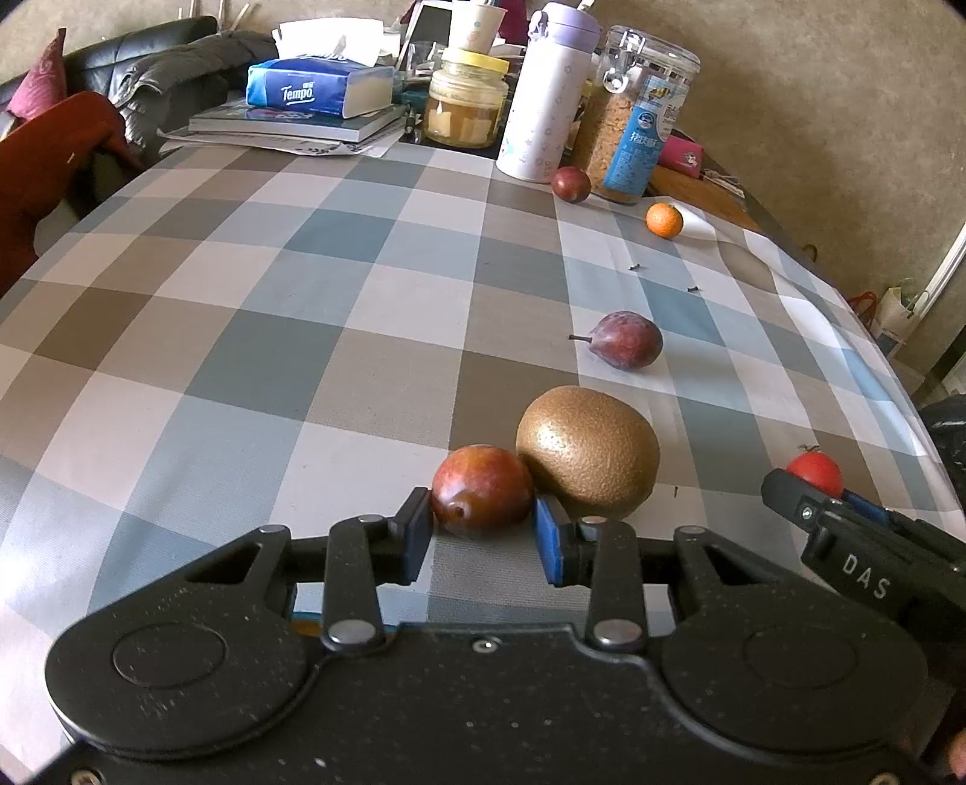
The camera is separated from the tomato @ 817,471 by 165 mm.
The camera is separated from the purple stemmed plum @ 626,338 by 236 mm.
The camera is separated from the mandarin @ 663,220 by 401 mm.
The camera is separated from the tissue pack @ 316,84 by 395 mm.
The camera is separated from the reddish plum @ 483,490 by 144 mm.
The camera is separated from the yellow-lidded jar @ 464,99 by 415 mm.
